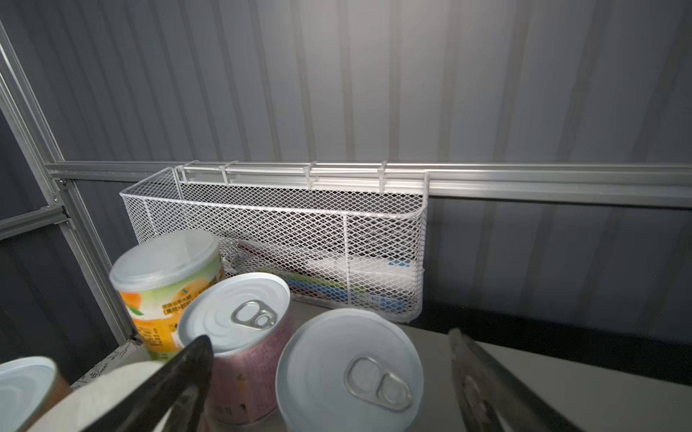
How far must the fingertips go to be at the white-lidded can located at (x=241, y=312) (cm)? Format: JSON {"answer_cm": 9.8}
